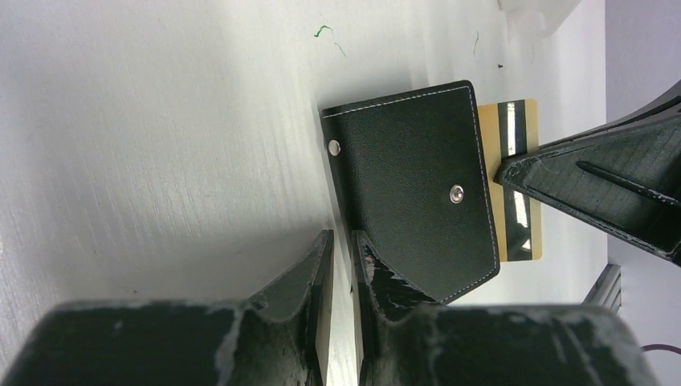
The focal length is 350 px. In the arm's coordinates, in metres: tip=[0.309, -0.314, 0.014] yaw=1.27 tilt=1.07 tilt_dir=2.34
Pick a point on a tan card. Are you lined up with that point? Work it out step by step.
Tan card: at (492, 146)
Where the gripper would land if lowered vertically: (333, 236)
Gap right in the picture ≈ 0.074 m
Gap up in the picture ≈ 0.042 m
Picture right, in the arm's axes = (cos(yaw), sin(yaw)) = (cos(1.27), sin(1.27)) = (0.296, 0.955)
Picture up, in the arm's axes = (-sin(yaw), cos(yaw)) = (-0.955, 0.296)
Move = gap right × picture right + gap up × picture up = 0.074 × (0.296, 0.955) + 0.042 × (-0.955, 0.296) = (-0.018, 0.083) m
New position = tip + move = (0.309, -0.314) + (-0.018, 0.083) = (0.291, -0.231) m
Length of the move = √((-0.018)² + 0.083²) = 0.085 m
Lined up (within 0.02 m)? 0.085 ≥ 0.02, so no
